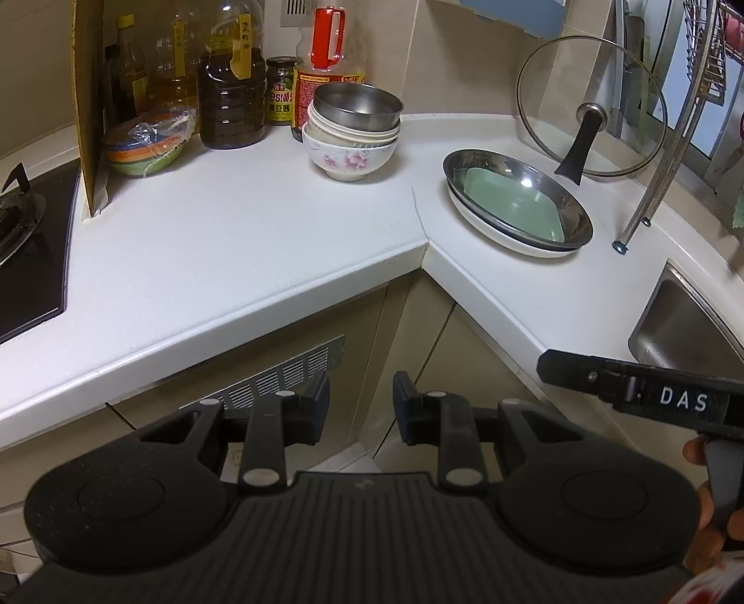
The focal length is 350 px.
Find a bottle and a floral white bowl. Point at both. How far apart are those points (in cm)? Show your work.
Bottle: at (231, 76), depth ≈ 40.2 cm
Floral white bowl: at (347, 164), depth ≈ 39.0 cm
Offset in the image plane ≈ 23.6 cm
Depth offset = 40.2 - 39.0 = 1.2 cm
Straight-line distance = √(offset in the image plane² + depth offset²) = √(23.6² + 1.2²) = 23.6 cm
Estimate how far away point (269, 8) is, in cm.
43.8
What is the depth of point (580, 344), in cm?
29.7
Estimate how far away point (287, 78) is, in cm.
49.7
